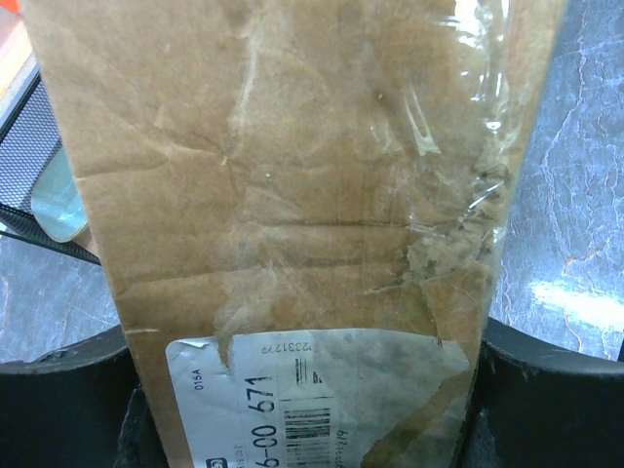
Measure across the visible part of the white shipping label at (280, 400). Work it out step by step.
Physical size ≈ 5.3 cm
Edges: (178, 404), (432, 395)
Size in pixels = √((432 − 178)² + (404 − 395)²) = 254 px
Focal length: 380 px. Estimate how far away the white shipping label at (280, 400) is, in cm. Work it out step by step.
Distance from the camera = focal length × physical size ÷ size in pixels = 380 × 5.3 ÷ 254 = 7.9 cm
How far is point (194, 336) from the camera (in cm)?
7.5
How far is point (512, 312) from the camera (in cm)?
26.3
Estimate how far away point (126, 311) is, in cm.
7.2
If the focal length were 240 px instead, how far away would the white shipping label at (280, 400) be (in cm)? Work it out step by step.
Distance from the camera = focal length × physical size ÷ size in pixels = 240 × 5.3 ÷ 254 = 5.0 cm
